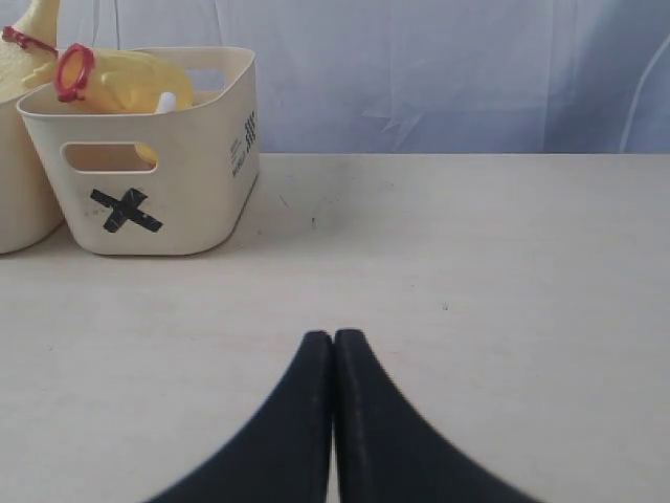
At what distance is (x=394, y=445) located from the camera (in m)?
0.071

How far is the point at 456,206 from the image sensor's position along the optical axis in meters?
0.548

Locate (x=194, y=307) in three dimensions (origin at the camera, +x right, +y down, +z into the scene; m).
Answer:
(-0.114, 0.064, 0.424)

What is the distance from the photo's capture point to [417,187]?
1.943ft

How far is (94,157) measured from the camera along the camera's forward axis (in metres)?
0.455

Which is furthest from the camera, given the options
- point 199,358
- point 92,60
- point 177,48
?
point 177,48

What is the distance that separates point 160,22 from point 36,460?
0.629 meters

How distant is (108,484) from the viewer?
29.3cm

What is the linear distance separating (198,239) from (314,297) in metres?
0.129

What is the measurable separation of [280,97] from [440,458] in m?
0.757

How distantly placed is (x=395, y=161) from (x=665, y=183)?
299 mm

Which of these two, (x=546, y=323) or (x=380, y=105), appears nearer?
(x=546, y=323)

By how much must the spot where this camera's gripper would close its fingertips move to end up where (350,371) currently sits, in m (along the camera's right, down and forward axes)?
(0.004, -0.006, -0.026)

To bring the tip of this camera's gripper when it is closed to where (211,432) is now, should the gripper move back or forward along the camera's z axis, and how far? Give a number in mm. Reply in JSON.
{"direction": "forward", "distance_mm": 199}

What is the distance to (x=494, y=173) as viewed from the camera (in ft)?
2.009

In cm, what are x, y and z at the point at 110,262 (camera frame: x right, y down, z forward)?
(-20.9, 3.1, 48.6)

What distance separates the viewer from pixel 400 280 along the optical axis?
1.455ft

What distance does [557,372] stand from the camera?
34.9 centimetres

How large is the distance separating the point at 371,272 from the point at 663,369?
8.74 inches

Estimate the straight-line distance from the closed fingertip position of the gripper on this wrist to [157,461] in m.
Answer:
0.234

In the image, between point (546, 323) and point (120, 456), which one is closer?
point (120, 456)

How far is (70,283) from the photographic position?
0.460 metres

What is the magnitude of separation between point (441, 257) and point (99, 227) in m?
0.310

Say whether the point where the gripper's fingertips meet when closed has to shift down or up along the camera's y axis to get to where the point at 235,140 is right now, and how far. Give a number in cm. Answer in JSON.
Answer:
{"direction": "up", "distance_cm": 11.8}

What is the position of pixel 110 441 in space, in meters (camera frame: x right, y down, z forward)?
(-0.136, 0.129, 0.318)

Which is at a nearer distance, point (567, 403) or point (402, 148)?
point (567, 403)

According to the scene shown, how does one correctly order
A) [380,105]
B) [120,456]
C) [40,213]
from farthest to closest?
[380,105] → [40,213] → [120,456]
